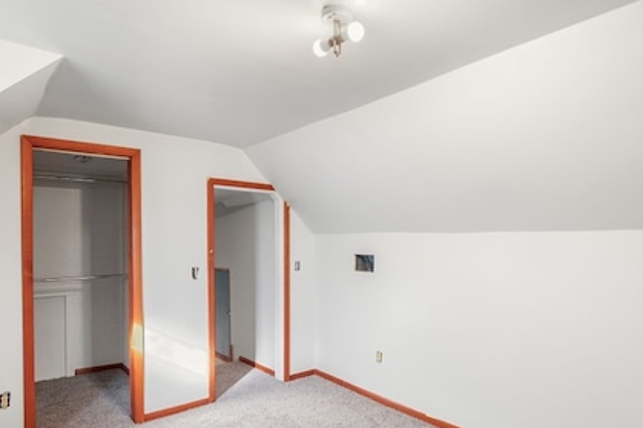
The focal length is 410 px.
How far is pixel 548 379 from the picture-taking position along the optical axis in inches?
97.8

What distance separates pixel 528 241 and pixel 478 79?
118 centimetres

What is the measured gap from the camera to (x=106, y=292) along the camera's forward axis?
16.5 ft

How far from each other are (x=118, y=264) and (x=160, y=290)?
188cm

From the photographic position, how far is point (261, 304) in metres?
4.71

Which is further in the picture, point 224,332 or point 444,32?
point 224,332

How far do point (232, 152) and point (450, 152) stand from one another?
224 cm

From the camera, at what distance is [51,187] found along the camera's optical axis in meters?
4.86

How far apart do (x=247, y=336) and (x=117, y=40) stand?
3767mm

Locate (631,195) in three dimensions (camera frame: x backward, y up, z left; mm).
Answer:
(-2043, 95, -1629)

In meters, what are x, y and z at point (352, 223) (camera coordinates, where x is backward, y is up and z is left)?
(-3.94, -0.10, -0.31)

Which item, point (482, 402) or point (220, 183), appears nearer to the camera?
point (482, 402)

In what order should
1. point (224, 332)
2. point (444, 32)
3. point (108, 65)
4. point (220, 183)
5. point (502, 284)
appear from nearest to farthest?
1. point (444, 32)
2. point (108, 65)
3. point (502, 284)
4. point (220, 183)
5. point (224, 332)

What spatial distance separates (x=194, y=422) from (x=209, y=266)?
1313 millimetres

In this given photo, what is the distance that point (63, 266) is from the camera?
4809 mm

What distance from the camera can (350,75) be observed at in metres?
2.31

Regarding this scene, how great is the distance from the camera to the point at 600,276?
2287 millimetres

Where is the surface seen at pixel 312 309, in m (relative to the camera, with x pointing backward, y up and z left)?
(-4.55, -1.07, 0.09)

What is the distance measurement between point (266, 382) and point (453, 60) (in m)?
3.58

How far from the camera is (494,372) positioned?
2780 mm

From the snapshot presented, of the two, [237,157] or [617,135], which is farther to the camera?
[237,157]

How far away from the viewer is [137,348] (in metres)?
3.40

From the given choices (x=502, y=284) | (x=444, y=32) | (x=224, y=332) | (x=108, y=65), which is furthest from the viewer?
(x=224, y=332)
